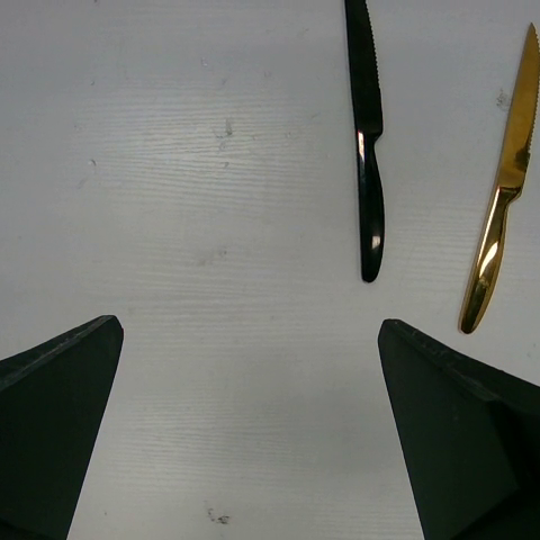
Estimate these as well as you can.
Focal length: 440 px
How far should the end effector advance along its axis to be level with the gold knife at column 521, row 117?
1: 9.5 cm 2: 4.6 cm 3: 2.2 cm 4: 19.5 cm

4

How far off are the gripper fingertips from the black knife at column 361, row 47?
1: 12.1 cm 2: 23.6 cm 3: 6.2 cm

2

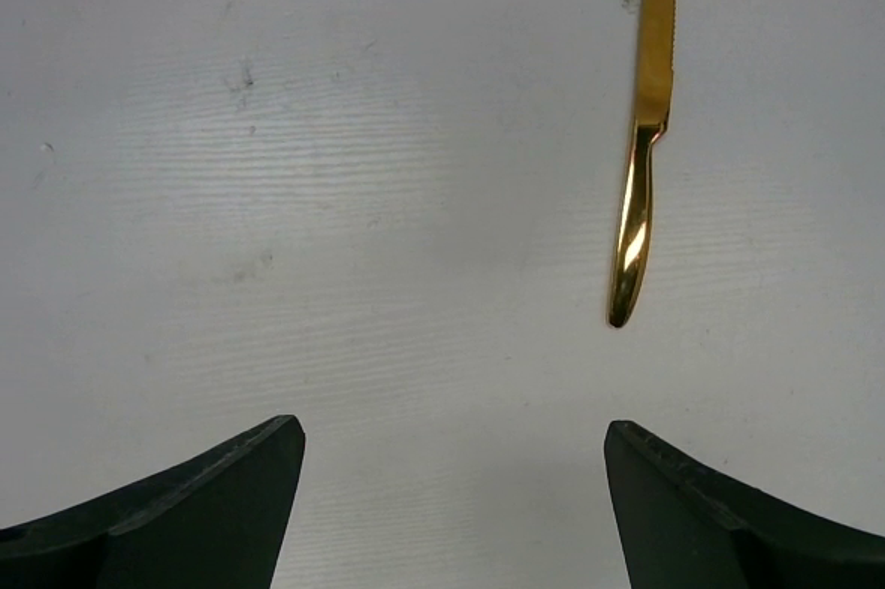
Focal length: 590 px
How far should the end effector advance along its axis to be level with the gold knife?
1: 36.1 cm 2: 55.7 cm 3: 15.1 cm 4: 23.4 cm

4

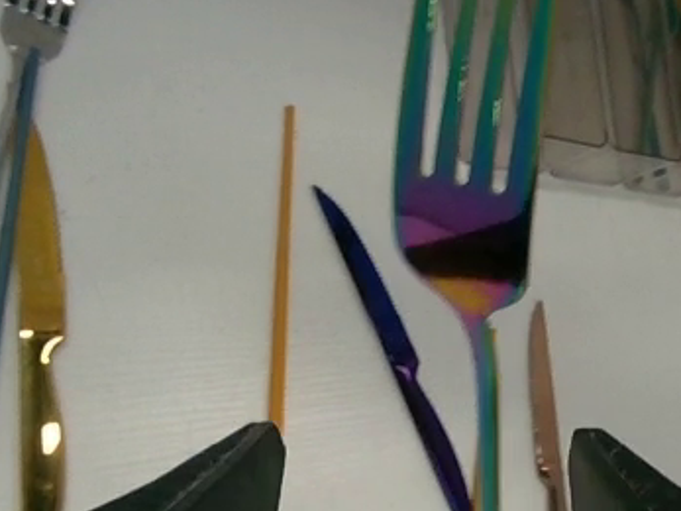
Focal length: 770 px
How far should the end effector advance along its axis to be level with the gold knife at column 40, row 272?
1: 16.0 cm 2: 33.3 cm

1

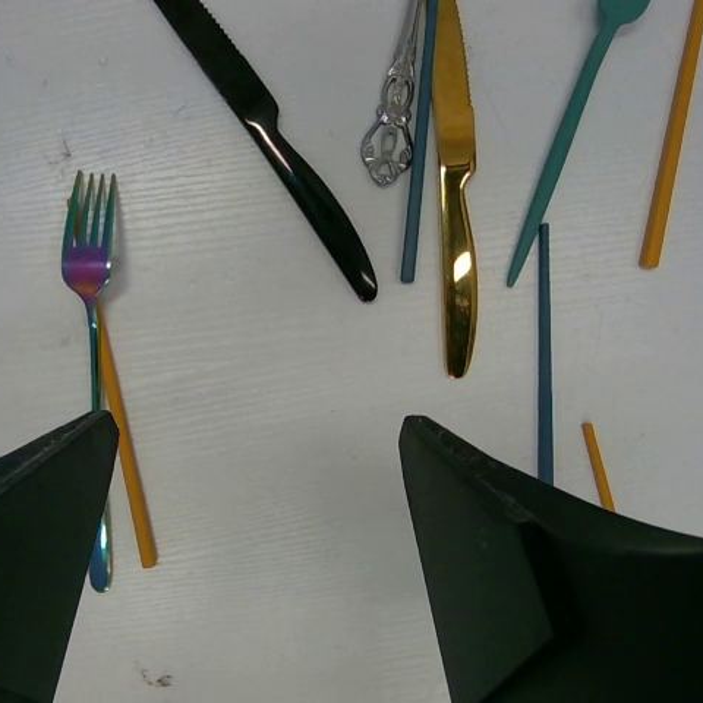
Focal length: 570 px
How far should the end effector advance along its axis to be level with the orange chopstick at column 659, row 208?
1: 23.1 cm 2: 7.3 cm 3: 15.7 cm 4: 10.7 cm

3

